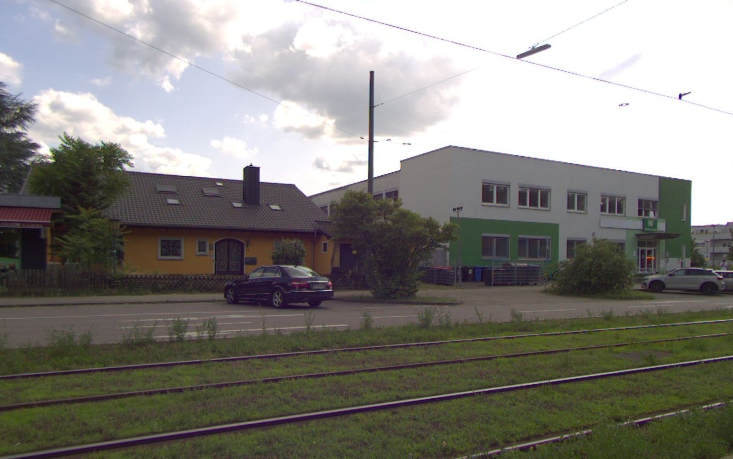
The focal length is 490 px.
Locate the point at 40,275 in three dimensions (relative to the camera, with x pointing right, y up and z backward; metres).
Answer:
(-12.96, -1.74, -19.01)

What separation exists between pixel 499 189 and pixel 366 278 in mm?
21201

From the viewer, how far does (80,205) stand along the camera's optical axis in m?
23.0

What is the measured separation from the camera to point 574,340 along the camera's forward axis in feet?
31.1

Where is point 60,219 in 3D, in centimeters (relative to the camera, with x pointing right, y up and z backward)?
(-1399, 43, -2204)

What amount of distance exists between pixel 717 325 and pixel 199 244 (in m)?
25.7

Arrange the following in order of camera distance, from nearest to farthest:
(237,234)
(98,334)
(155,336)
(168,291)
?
1. (155,336)
2. (98,334)
3. (168,291)
4. (237,234)

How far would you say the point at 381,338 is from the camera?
9057mm

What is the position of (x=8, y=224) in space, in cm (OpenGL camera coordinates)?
(-1682, 21, -2252)

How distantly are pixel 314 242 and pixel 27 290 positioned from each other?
57.8ft

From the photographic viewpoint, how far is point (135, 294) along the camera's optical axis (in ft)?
62.9

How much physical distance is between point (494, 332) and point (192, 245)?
2356cm

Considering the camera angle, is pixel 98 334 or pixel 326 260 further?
pixel 326 260

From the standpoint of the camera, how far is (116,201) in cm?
2891

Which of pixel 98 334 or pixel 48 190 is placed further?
pixel 48 190

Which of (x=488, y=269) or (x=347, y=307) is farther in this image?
(x=488, y=269)

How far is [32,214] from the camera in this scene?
21.4 metres

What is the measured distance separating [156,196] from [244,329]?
24.1 meters

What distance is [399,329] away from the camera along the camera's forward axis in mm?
9712

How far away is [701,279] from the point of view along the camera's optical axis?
30.3 metres

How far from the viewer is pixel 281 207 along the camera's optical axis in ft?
113

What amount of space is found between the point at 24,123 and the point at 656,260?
61.8 meters

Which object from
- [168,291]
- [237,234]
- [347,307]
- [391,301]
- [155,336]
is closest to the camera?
[155,336]
